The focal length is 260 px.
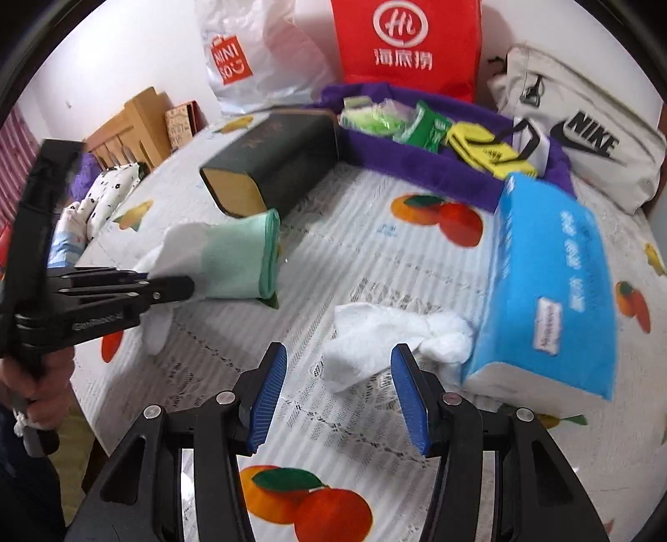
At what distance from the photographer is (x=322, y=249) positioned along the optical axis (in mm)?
198

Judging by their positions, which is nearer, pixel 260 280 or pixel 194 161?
pixel 260 280

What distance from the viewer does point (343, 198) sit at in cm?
22.8

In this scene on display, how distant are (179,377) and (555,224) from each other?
275 millimetres

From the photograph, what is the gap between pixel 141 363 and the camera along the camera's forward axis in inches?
6.21

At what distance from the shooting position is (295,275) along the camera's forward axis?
188mm

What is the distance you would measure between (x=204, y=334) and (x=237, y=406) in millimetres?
116

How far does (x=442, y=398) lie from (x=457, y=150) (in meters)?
0.246

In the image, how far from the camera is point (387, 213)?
212 millimetres

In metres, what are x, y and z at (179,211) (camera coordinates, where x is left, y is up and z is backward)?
(0.193, 0.087, -0.258)

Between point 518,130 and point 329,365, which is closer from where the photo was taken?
point 329,365

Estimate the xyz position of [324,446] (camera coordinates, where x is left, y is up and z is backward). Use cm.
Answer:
(0.8, -9.1, -12.3)

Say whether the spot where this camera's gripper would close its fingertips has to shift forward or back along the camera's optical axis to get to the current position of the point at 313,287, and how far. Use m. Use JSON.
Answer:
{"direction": "forward", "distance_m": 0.052}

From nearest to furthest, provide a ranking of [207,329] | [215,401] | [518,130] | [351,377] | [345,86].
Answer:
[215,401], [351,377], [207,329], [518,130], [345,86]

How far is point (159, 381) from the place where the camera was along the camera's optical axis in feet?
0.490

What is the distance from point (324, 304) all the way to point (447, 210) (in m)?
0.138

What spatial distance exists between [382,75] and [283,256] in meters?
0.366

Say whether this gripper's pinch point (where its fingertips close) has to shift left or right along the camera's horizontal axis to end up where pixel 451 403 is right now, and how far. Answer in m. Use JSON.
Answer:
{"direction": "right", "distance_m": 0.035}

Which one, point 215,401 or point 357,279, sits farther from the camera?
point 357,279

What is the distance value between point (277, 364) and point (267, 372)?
1.1cm

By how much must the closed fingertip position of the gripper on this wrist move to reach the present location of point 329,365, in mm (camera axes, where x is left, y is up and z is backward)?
(7, -12, -18)

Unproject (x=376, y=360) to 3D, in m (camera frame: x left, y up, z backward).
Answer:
(-0.022, -0.045, -0.144)

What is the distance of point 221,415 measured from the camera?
2.57 inches

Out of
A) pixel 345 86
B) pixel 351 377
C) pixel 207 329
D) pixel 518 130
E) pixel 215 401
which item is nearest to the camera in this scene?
pixel 215 401

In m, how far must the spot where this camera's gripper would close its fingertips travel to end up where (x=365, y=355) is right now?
0.022

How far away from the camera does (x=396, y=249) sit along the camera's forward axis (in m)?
0.191

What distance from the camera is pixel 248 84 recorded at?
326 millimetres
